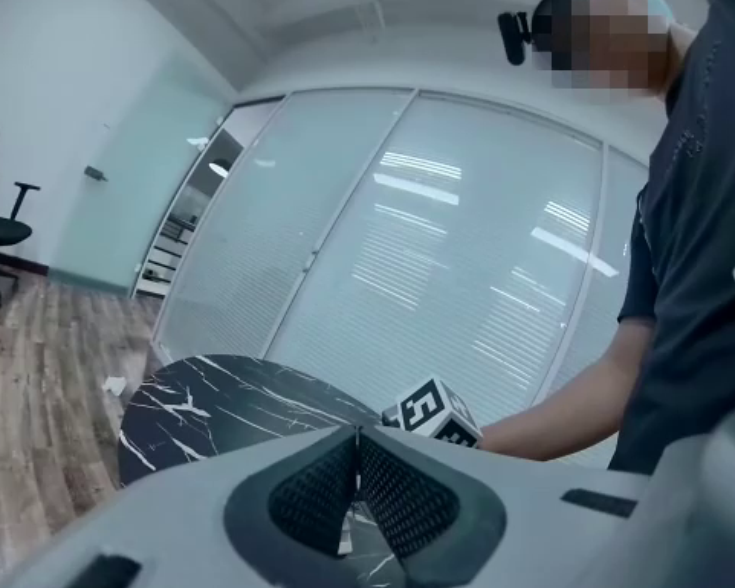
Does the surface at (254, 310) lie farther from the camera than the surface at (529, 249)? Yes.
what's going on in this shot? A person in a dark short-sleeved top reaches toward a black-and-white patterned cube by a round dark marbled surface, with a glass-walled room behind and the gripper in the foreground.
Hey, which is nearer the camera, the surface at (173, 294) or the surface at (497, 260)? The surface at (497, 260).
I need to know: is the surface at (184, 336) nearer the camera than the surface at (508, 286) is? No.
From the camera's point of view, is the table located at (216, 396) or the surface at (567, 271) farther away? The surface at (567, 271).
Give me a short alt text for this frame Wrist-camera view of an office with a person's arm reaching in
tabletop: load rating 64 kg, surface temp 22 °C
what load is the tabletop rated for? 64 kg
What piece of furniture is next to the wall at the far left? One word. Chair
